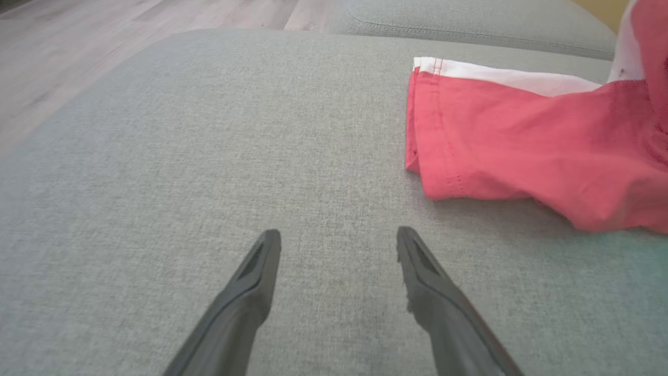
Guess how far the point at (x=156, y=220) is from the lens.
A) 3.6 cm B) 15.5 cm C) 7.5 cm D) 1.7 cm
B
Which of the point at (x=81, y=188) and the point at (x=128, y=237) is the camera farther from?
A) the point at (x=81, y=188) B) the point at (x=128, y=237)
A
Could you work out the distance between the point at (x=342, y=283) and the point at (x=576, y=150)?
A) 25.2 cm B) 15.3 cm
B
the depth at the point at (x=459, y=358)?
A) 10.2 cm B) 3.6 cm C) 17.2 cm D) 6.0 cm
D
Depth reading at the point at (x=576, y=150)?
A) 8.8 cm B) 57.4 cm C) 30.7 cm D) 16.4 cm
D
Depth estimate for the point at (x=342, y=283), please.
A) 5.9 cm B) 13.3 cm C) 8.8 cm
B
